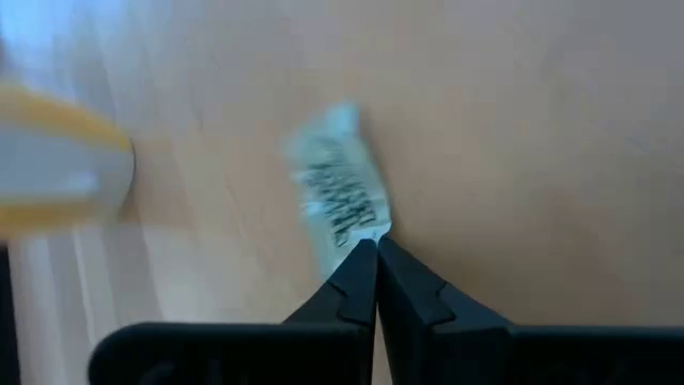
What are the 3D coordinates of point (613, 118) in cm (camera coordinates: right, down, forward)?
(6.5, -1.9, 8.3)

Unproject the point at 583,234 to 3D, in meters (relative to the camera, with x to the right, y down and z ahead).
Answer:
(0.059, 0.010, 0.085)

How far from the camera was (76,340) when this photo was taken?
0.25m

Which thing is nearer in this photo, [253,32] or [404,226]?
[404,226]

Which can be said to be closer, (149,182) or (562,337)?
(562,337)

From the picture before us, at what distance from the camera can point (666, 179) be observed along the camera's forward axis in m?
0.08

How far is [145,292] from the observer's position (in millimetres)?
199

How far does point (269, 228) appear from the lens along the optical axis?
0.488ft

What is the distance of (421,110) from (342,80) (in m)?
0.04

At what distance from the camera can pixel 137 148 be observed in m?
0.21

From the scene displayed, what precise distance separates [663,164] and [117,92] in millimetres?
278

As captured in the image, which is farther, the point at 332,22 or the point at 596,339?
the point at 332,22

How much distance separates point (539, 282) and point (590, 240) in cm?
1.6

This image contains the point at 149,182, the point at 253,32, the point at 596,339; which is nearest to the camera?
the point at 596,339

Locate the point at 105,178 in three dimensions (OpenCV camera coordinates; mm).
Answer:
(-127, -9, 181)

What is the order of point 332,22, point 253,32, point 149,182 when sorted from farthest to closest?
point 149,182, point 253,32, point 332,22

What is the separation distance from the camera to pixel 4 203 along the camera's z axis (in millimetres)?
134

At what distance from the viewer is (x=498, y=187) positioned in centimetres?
9.7

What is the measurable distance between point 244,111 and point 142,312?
13.5cm

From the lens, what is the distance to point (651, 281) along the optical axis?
7.7 cm

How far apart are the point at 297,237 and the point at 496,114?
0.09 m

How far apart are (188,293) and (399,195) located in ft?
0.42

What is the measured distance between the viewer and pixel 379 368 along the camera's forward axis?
0.11m
